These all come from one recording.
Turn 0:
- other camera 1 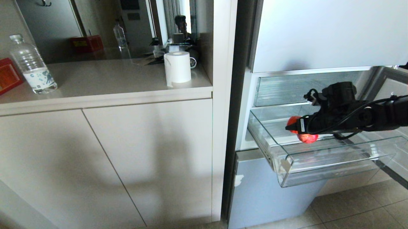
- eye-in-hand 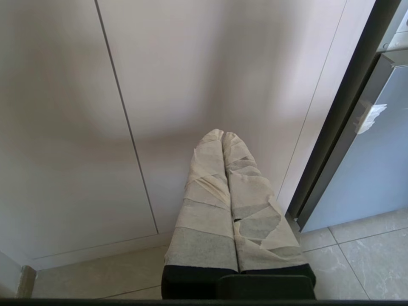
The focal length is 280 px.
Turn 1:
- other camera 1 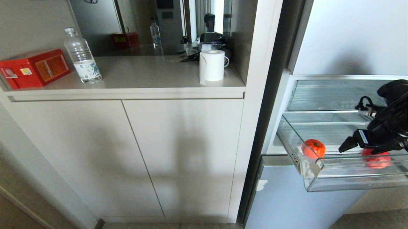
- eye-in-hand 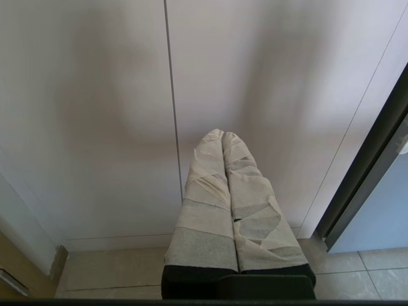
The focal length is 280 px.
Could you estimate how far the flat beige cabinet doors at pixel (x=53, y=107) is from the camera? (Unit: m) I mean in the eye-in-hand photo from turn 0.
0.540
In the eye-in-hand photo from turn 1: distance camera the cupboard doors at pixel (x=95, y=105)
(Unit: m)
0.621
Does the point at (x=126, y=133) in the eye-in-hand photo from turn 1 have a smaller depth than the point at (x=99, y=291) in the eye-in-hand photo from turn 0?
yes
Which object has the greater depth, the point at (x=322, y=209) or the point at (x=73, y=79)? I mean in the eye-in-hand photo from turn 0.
point at (x=322, y=209)
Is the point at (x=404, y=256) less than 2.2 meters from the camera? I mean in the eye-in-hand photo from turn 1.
yes
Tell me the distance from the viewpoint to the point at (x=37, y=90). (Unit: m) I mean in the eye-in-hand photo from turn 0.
0.507
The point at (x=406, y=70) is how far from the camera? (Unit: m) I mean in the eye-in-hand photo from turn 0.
0.601
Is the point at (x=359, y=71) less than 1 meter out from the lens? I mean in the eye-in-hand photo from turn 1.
yes
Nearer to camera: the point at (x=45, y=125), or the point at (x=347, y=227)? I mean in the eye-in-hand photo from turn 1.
point at (x=45, y=125)
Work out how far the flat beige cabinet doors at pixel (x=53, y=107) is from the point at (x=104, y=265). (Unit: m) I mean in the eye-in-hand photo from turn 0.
0.751
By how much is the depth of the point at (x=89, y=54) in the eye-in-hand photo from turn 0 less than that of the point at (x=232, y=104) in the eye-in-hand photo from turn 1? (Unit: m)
0.175
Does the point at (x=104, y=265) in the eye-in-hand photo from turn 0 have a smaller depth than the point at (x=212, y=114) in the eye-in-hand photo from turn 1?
no
